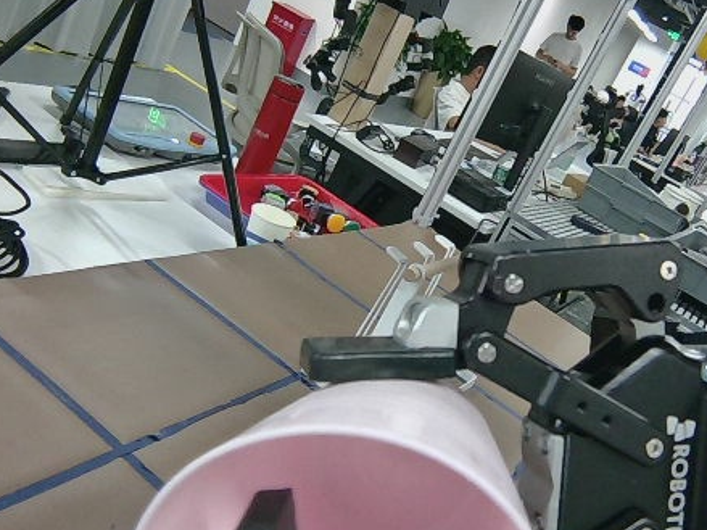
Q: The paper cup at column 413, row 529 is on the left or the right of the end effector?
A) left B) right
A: A)
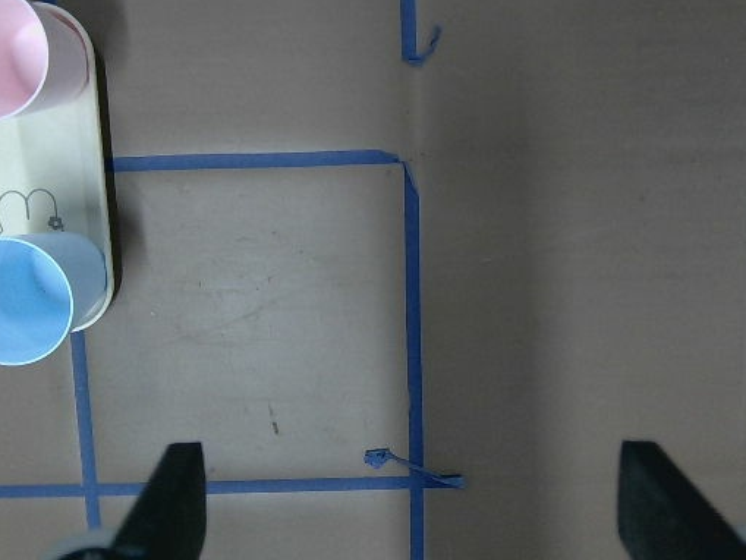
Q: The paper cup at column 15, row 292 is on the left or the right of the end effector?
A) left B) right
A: A)
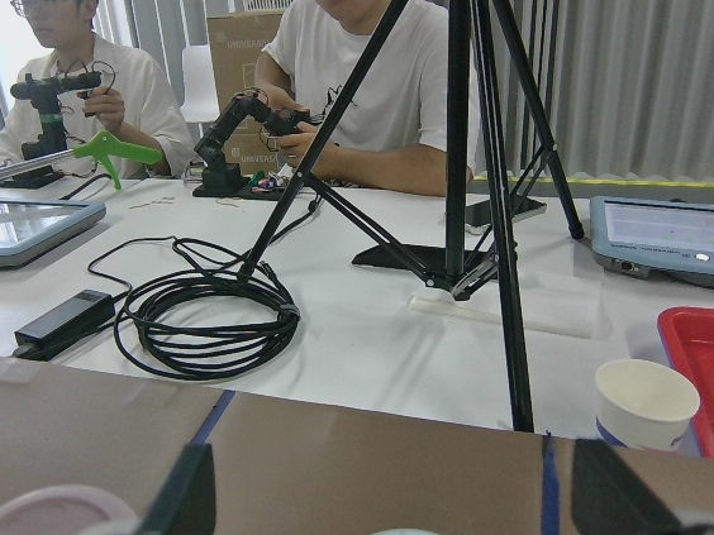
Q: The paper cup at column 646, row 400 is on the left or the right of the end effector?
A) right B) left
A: A)
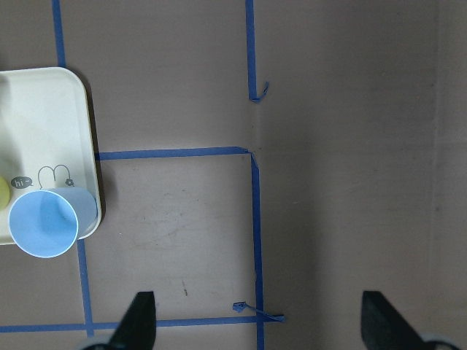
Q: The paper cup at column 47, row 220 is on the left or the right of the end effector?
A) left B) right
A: A)
